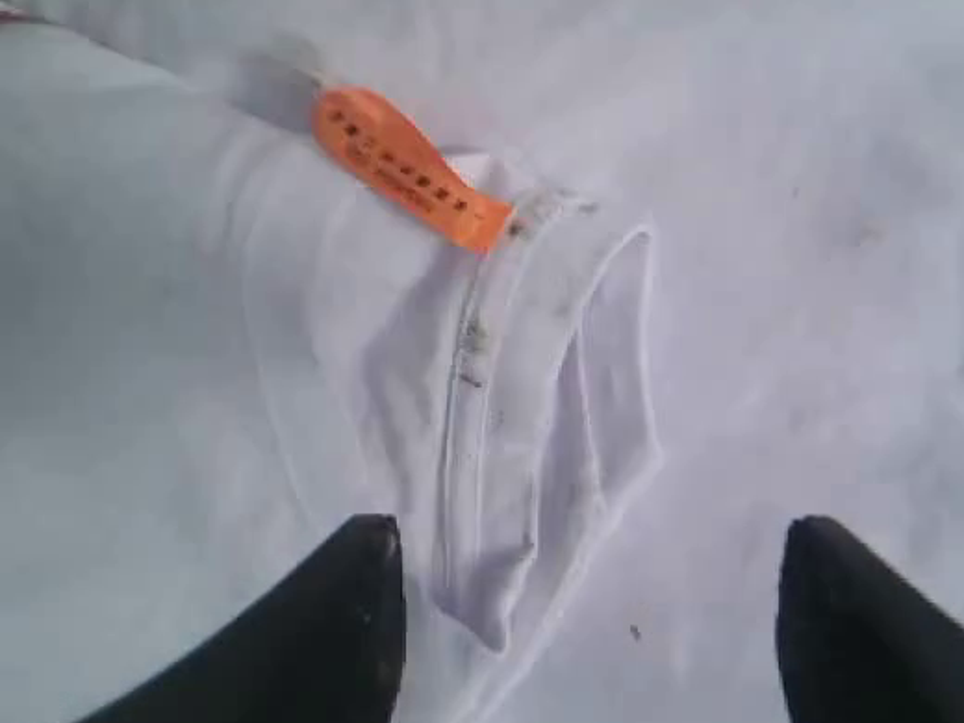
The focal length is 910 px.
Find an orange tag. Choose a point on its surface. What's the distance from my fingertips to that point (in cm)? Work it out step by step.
Where the fingertips would meet: pixel (587, 576), depth ≈ 12.0 cm
Orange tag: pixel (360, 128), depth ≈ 23.0 cm
Ahead = object depth - fingertip depth = 23.0 - 12.0 = 11.0 cm
Right of the fingertips ≈ -5.8 cm
Down from the fingertips ≈ -8.3 cm
Distance = √(ahead² + right² + down²) = √(11.0² + (-5.8)² + (-8.3)²) = 15.0 cm
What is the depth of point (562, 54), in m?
0.23
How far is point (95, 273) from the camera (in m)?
0.25
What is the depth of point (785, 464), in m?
0.22
